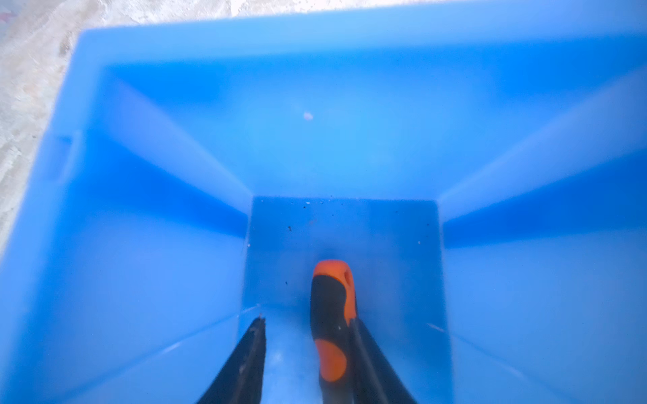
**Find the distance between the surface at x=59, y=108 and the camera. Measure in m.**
Roughly 0.060 metres.

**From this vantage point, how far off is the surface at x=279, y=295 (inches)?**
Approximately 5.8 inches.

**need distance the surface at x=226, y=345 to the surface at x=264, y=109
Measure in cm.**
Somewhere around 12.9 centimetres.

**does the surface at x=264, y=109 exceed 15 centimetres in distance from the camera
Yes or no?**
no

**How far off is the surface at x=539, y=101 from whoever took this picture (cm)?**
Somewhere near 6.3 centimetres.

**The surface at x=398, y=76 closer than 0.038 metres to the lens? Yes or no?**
no

